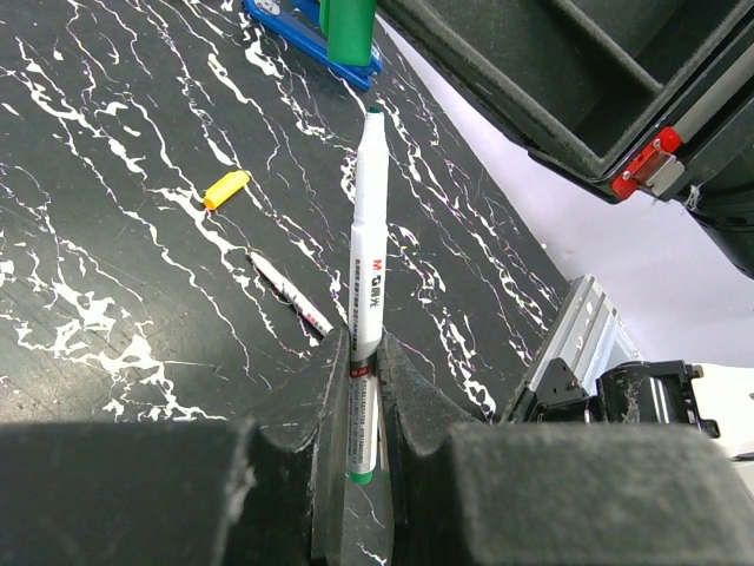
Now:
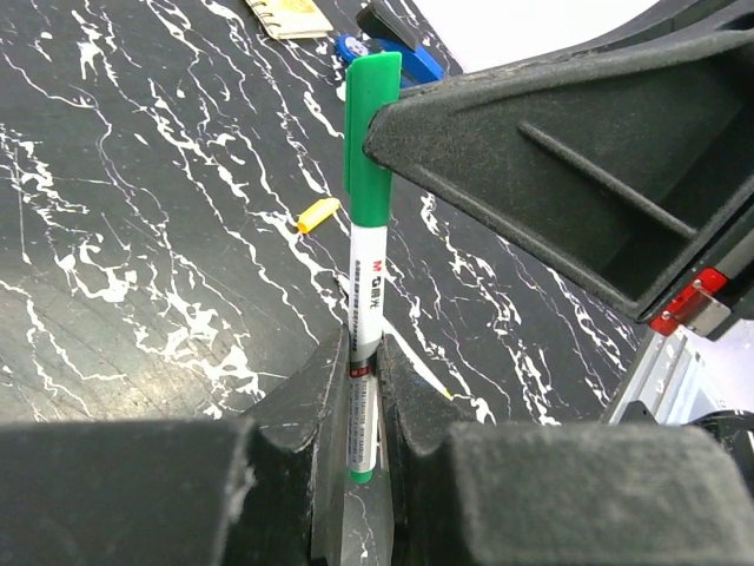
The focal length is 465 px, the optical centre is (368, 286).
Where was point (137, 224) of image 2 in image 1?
[11, 208]
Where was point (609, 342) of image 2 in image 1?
[532, 303]
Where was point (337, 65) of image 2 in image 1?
[245, 23]
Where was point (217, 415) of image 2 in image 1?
[119, 411]
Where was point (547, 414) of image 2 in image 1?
[471, 378]
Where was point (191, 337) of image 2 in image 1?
[84, 330]
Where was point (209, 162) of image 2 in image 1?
[97, 134]
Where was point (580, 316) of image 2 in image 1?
[504, 280]
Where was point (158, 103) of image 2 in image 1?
[30, 66]
